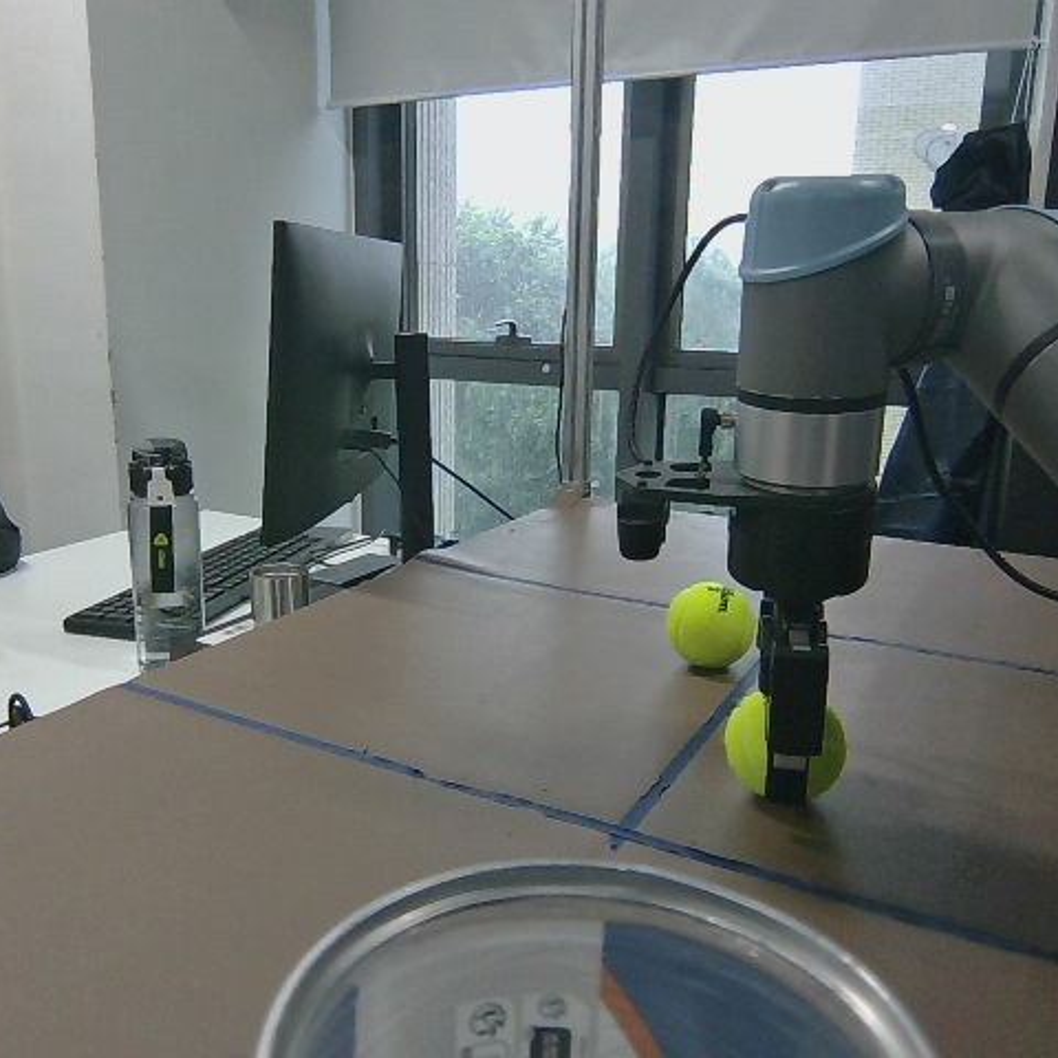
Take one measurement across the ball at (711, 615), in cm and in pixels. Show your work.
True span ≈ 6.4 cm
Endpoints: (711, 583), (711, 666)
Apparent span = 666 - 583 = 83 px
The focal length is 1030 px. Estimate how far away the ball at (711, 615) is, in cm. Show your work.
Depth = focal length × true span / apparent span = 1030 × 6.4 / 83 = 79.4 cm
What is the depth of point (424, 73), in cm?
270.2
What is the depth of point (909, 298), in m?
0.476
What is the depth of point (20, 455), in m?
2.462
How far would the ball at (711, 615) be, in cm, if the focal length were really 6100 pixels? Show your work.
Depth = focal length × true span / apparent span = 6100 × 6.4 / 83 = 470.4 cm
